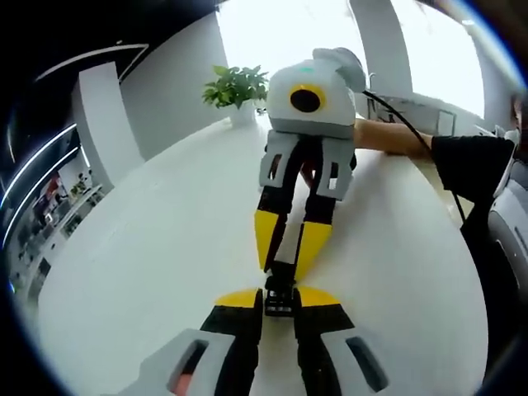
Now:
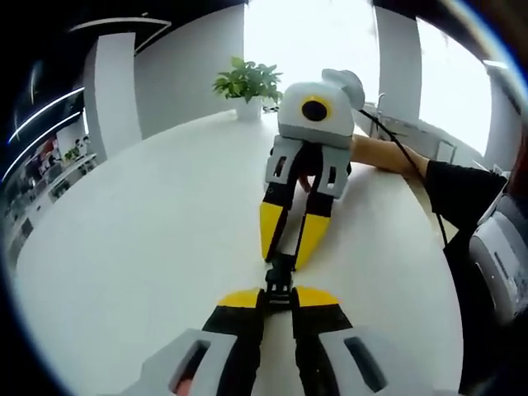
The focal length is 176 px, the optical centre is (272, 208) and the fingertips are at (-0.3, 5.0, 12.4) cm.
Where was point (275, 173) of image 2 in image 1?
[270, 175]
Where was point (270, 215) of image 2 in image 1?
[265, 225]
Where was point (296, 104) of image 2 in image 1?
[284, 95]
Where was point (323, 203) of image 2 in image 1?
[324, 207]
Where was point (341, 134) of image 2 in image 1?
[340, 124]
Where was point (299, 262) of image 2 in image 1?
[299, 272]
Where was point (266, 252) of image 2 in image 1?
[264, 264]
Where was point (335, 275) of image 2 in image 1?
[343, 277]
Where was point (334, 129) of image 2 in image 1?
[331, 119]
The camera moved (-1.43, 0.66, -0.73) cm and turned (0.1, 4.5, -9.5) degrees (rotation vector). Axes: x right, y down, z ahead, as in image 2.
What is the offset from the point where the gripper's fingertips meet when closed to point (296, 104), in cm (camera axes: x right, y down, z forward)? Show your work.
Match in image 1: (284, 95)
Lens distortion: too large to triangulate
Depth by eye ≈ 13.9 cm
Right of the camera ≈ 2.2 cm
Down from the camera ≈ -9.5 cm
Offset = (right, down, depth) - fingertips = (2.2, -9.5, 13.9) - (-0.3, 5.0, 12.4) = (2.5, -14.5, 1.5) cm
Between the fingers? no
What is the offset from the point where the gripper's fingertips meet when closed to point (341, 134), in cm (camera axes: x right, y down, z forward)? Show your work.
Match in image 1: (340, 124)
Lens distortion: too large to triangulate
Depth by eye ≈ 14.7 cm
Right of the camera ≈ 6.5 cm
Down from the camera ≈ -7.0 cm
Offset = (right, down, depth) - fingertips = (6.5, -7.0, 14.7) - (-0.3, 5.0, 12.4) = (6.8, -12.0, 2.3) cm
Between the fingers? no
